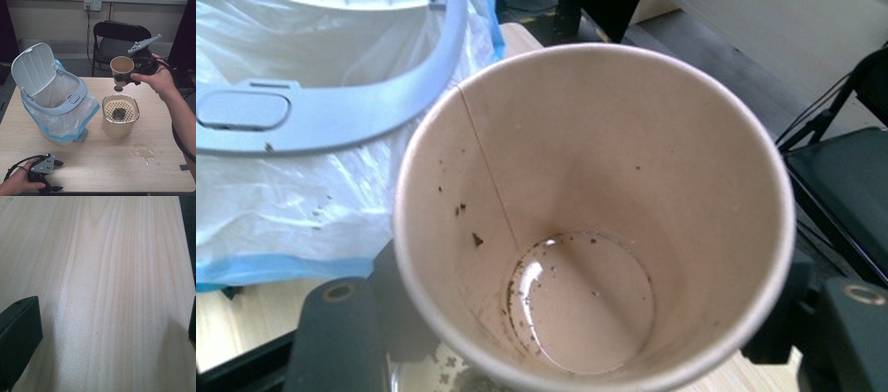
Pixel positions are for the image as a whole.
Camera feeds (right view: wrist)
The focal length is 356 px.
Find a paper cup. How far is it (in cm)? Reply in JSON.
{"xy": [596, 213], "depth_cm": 15.2}
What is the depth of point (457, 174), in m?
0.091
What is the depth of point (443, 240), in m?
0.086
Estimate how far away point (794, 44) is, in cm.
128.4
